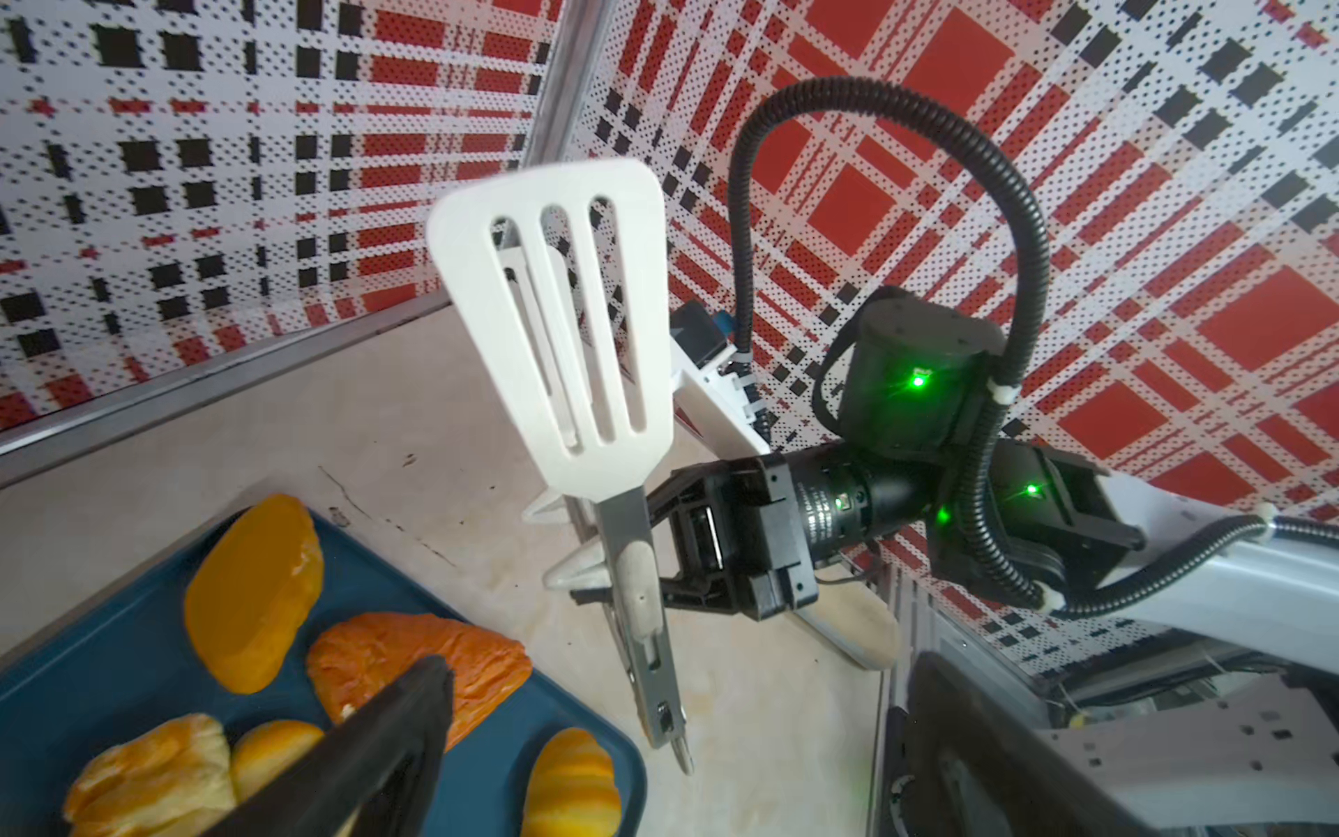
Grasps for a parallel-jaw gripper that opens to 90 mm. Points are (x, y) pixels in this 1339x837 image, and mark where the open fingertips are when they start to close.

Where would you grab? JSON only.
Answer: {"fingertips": [[167, 589], [335, 597]]}

